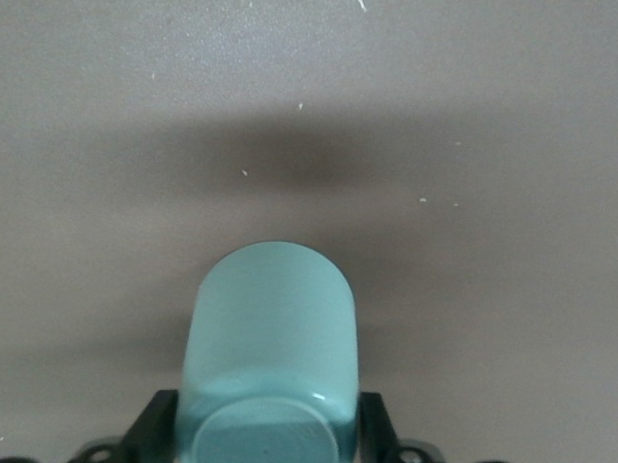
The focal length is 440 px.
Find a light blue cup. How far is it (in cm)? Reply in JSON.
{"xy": [267, 432], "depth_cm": 12.9}
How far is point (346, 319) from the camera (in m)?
0.167
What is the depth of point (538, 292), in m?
0.206
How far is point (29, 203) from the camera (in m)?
0.185
